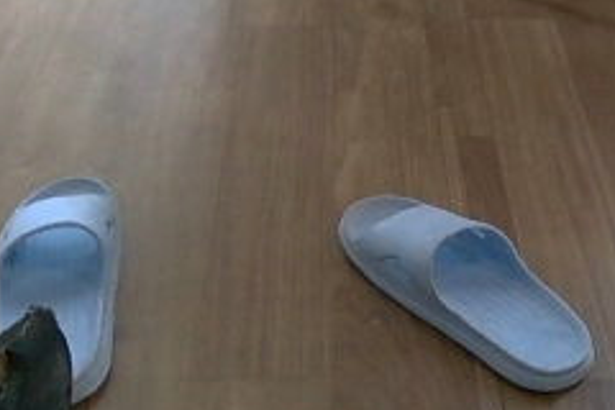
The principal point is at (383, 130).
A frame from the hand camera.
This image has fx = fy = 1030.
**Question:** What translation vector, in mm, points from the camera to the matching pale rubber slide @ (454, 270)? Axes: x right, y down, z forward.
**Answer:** (55, 109, 790)

